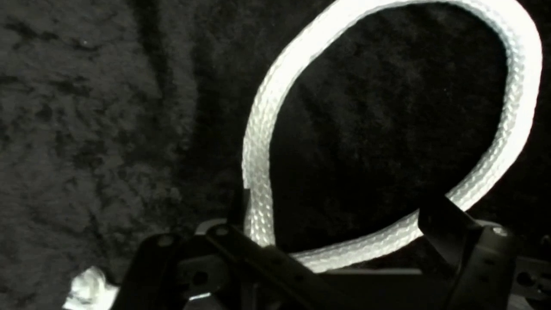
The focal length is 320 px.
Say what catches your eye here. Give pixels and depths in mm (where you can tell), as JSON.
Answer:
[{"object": "black cloth", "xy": [107, 129], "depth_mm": 171}, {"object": "white braided rope", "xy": [258, 142]}]

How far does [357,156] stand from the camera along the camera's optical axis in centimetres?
18.0

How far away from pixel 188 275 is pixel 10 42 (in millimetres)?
148

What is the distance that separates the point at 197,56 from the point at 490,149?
0.551 ft

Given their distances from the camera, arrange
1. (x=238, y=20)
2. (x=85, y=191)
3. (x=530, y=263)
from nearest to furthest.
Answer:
1. (x=530, y=263)
2. (x=238, y=20)
3. (x=85, y=191)

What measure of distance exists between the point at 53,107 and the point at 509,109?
0.243 meters

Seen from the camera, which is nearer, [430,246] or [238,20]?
[238,20]

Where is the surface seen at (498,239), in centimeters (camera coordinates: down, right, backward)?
(2.9, 7.7, -11.1)

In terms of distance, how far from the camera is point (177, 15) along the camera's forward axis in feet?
0.517

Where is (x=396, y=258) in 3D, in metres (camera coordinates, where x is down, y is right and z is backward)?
(0.063, 0.075, -0.198)

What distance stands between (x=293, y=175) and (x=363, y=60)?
73 mm

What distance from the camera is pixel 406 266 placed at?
20.0 centimetres

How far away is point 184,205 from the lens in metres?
0.185

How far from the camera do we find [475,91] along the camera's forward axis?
0.565 feet

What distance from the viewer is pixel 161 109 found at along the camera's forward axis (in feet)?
0.557

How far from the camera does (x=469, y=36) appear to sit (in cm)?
16.5

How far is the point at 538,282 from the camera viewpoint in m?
0.111

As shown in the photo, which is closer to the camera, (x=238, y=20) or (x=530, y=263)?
(x=530, y=263)
